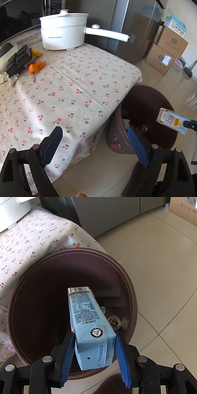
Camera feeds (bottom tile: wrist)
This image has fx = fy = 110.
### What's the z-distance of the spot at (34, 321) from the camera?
Approximately 26.9 cm.

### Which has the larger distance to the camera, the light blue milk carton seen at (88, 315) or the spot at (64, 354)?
The light blue milk carton seen at (88, 315) is the farther one.

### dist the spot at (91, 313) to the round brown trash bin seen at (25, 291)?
~20.1 cm

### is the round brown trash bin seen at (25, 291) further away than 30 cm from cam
No.

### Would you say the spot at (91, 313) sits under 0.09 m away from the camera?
No.

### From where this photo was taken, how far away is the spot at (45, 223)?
The depth is 29.3 cm.

